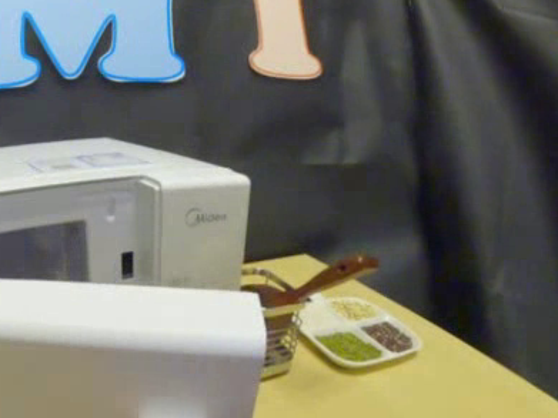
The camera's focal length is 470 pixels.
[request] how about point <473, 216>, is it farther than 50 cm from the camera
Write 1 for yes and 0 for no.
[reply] 1
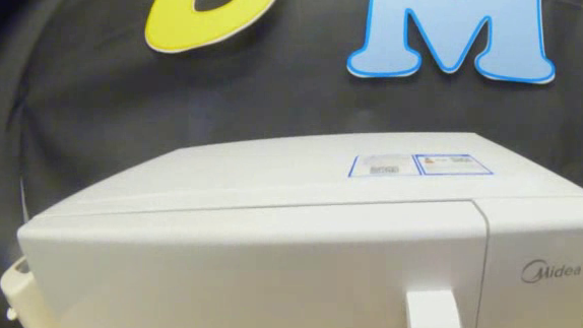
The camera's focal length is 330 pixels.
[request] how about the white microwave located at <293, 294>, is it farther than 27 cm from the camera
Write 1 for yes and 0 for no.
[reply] 0
